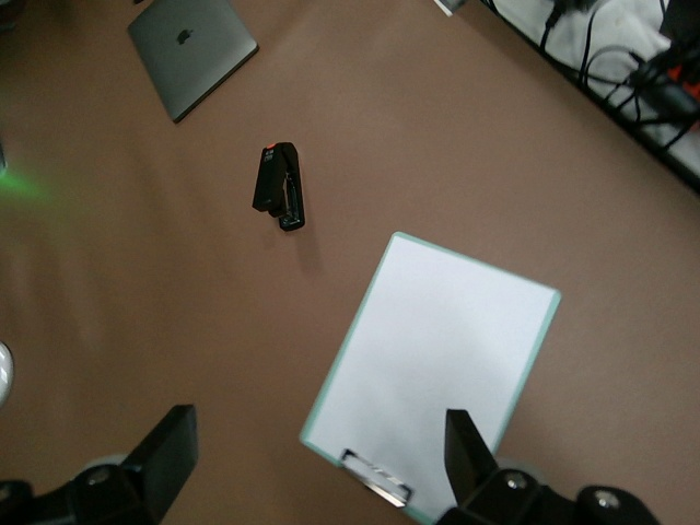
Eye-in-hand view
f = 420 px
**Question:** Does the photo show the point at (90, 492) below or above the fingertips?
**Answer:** Below

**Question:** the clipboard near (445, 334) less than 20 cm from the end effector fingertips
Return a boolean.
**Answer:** False

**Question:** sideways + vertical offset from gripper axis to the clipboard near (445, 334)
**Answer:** Right: 12.9 cm and down: 6.8 cm

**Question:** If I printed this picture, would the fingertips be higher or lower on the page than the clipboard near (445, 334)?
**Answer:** Lower

